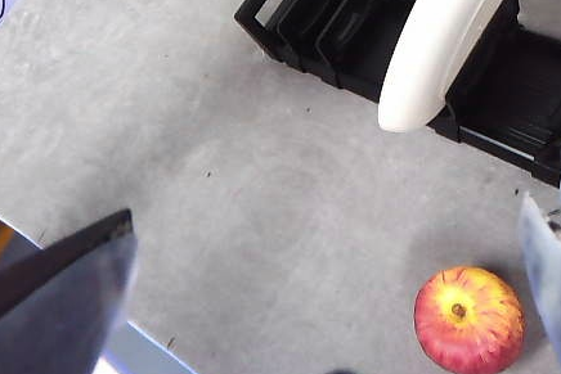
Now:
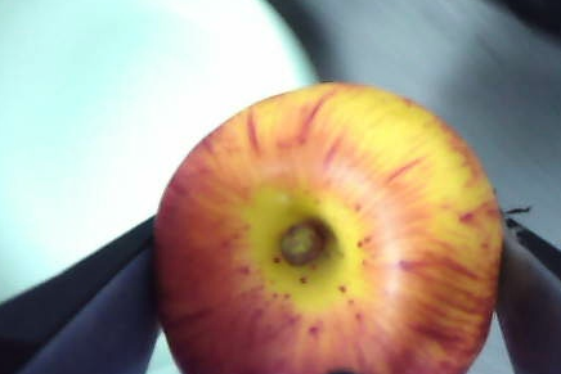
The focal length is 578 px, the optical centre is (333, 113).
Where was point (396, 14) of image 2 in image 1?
[460, 173]
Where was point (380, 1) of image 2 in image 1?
[451, 167]
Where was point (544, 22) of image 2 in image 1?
[540, 174]
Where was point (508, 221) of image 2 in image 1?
on the gripper
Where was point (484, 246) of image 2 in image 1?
moved
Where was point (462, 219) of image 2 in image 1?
moved
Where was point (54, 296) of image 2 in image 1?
on the gripper
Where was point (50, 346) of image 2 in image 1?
on the gripper
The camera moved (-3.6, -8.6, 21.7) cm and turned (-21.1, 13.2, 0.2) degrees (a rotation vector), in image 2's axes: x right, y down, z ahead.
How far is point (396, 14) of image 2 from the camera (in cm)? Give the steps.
In image 1: (460, 173)
Lens distortion: small
Without the rotation = (460, 173) rotated by (21.1, -13.2, -0.2) degrees = (325, -44)
Shift in x = 325 - 396 = -71 px
Pixels from centre = 325 - 333 = -8 px
Depth = (focal length × move right - pixels from centre × move ahead) / shift = (578 × (-3.6) - (-8) × 21.7) / (-71) = (-2080.8 - (-173.6)) / (-71) = -1907.2 / (-71) = 26.9 cm
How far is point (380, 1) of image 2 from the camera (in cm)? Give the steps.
In image 1: (451, 167)
Lens distortion: small
Without the rotation = (451, 167) rotated by (21.1, -13.2, -0.2) degrees = (316, -50)
Shift in x = 316 - 380 = -64 px
Pixels from centre = 316 - 333 = -17 px
Depth = (focal length × move right - pixels from centre × move ahead) / shift = (578 × (-3.6) - (-17) × 21.7) / (-64) = (-2080.8 - (-368.9)) / (-64) = -1711.9 / (-64) = 26.7 cm
